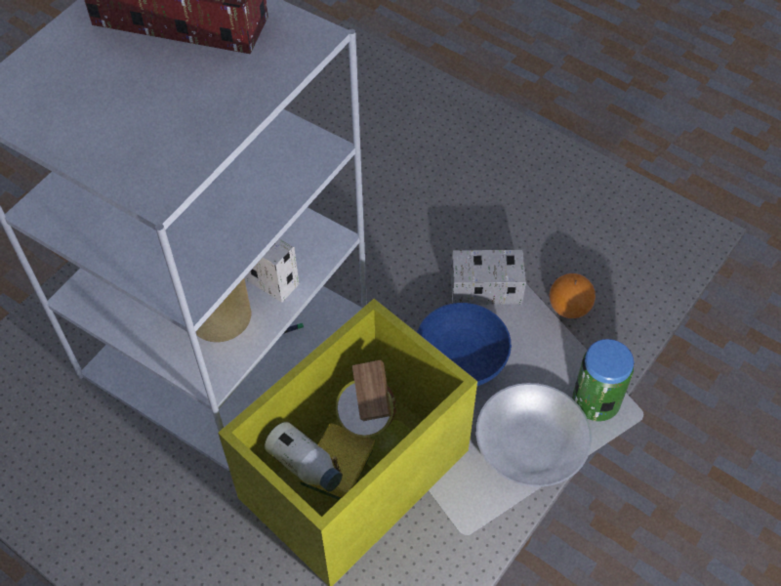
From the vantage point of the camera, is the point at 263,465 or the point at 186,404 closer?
the point at 263,465

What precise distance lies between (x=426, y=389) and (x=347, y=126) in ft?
2.180

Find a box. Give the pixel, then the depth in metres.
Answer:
(487, 276), 1.743 metres

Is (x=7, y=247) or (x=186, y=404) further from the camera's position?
(x=7, y=247)

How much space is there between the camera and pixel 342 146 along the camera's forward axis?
56.65 inches

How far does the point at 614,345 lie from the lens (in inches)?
62.48

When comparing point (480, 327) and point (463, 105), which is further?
point (463, 105)

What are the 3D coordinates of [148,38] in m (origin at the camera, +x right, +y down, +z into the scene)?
(-0.291, -0.306, 1.266)

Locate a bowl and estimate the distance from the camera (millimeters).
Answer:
(469, 338), 1746 millimeters

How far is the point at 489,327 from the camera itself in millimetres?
1735

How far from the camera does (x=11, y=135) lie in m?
1.179

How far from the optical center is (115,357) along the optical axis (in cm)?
172.4

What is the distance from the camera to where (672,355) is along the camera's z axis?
2.695 metres

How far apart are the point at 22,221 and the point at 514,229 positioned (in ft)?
2.855

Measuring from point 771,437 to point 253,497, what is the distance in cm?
154.2

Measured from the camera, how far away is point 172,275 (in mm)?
1171

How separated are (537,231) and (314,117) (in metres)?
0.496

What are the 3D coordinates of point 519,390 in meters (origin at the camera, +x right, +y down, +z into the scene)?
(0.204, 0.154, 1.663)

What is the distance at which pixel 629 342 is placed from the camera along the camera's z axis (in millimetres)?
1749
